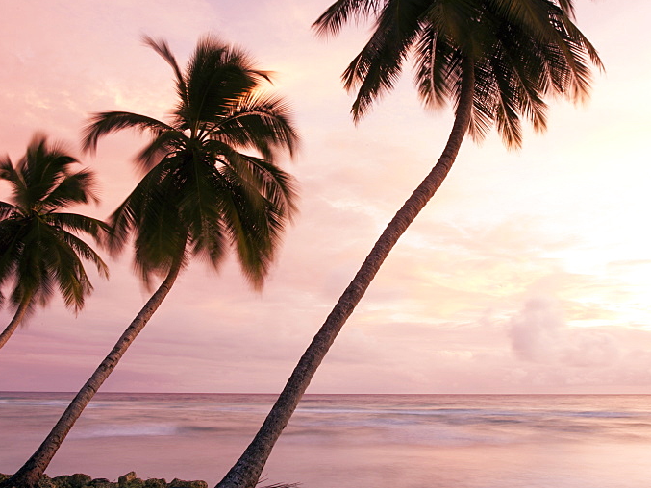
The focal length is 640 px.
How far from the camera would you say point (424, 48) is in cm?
1150

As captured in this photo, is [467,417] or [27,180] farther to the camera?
[467,417]

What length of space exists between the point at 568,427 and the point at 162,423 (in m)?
23.9

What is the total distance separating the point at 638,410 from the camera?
5744 centimetres

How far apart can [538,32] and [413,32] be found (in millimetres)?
2171

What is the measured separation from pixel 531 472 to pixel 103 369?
1197cm

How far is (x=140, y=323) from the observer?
528 inches

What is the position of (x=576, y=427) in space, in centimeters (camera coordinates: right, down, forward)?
(1413, 1028, 3608)

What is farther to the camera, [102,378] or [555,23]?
[102,378]

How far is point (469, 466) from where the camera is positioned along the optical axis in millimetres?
19406

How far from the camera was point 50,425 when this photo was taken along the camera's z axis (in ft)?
124

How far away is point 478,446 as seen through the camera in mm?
25743

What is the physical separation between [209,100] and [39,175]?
6.03 m

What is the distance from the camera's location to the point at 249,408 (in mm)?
62011

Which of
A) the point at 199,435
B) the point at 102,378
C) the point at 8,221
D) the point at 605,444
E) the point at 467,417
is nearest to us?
the point at 102,378

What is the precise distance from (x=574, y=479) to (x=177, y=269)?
1132 centimetres

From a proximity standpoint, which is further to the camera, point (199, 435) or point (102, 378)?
point (199, 435)

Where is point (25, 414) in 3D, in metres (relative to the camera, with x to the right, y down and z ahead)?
(-22.29, 12.63, 48.28)

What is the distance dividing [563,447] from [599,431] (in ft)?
30.1

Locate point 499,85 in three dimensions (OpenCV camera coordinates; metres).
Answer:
(3.26, -2.96, 11.74)

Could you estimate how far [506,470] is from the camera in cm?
1844

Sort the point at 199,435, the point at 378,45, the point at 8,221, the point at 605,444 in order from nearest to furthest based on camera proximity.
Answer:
the point at 378,45, the point at 8,221, the point at 605,444, the point at 199,435

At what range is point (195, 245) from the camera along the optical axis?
1369 cm
